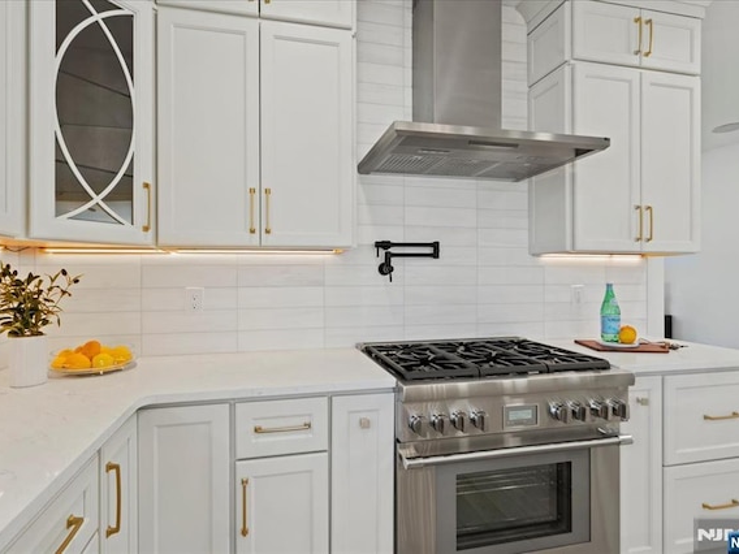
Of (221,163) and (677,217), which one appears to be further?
(677,217)

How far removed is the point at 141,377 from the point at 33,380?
0.33 m

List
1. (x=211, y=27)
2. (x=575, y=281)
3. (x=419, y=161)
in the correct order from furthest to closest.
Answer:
(x=575, y=281), (x=419, y=161), (x=211, y=27)

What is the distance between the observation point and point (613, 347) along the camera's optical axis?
87.1 inches

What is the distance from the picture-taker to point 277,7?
180 cm

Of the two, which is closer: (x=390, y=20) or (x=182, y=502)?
(x=182, y=502)

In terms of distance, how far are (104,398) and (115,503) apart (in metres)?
0.30

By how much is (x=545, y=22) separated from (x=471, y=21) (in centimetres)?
52

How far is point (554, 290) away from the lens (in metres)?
2.53

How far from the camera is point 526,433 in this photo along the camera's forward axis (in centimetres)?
167

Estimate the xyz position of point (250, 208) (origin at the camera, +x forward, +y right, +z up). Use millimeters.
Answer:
(1789, -483, 276)

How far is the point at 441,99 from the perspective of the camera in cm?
206

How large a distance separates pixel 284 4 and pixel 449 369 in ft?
5.26

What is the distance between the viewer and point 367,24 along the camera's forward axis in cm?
226

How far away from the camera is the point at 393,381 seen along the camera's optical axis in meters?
1.59

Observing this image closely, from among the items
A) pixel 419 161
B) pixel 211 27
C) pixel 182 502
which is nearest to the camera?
pixel 182 502

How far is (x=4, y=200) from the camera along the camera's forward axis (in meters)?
1.19

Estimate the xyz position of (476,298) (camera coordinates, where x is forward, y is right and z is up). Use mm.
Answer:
(2409, 578, -116)

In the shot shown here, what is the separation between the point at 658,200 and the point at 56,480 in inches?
106

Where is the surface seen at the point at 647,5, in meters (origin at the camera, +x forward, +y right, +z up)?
(2.28, 1.41, 1.37)

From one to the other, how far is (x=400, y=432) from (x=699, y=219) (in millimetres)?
2005

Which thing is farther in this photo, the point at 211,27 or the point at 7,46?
the point at 211,27

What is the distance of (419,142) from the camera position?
1.80 metres
